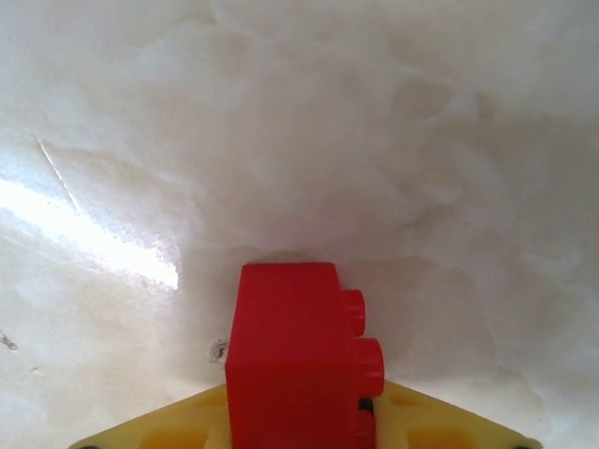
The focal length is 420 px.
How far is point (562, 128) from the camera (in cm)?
7.7
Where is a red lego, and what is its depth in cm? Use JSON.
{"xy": [301, 371], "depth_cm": 6.0}
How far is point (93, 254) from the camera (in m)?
0.085
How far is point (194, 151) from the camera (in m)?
0.077
